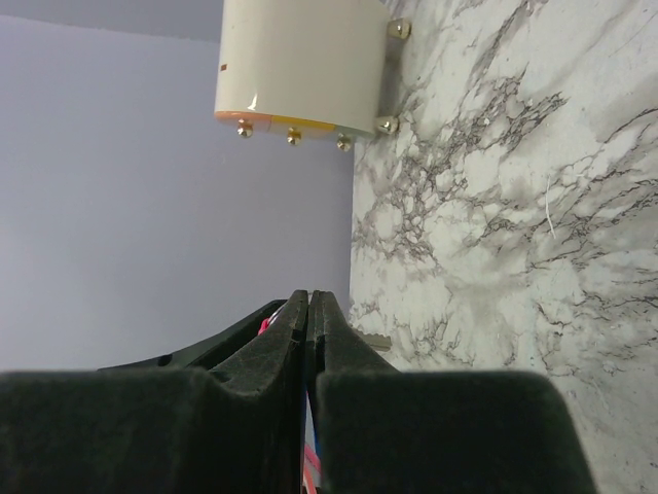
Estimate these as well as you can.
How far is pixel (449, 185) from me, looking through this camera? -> About 40.4 centimeters.
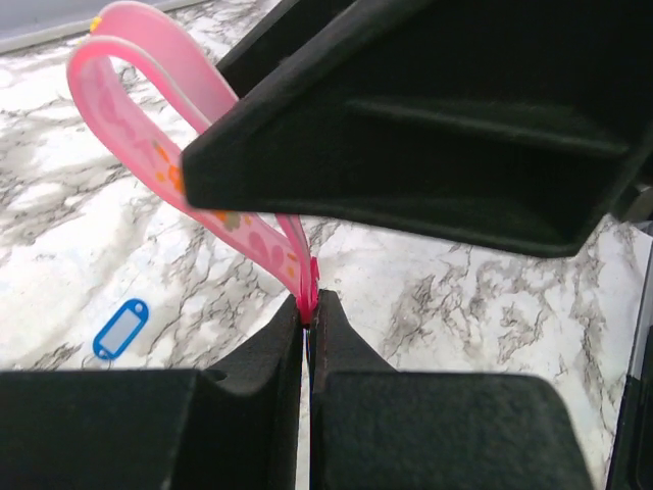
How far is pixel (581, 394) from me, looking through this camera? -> About 36.2 centimeters.
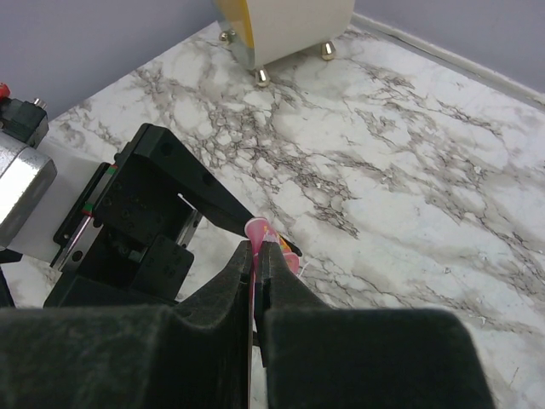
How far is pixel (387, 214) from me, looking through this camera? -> About 41.6 centimeters.
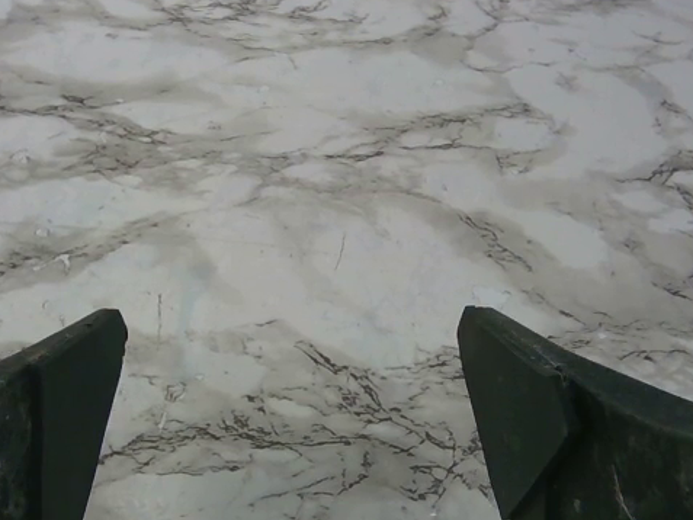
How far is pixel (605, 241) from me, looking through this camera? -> About 27.8 centimeters.
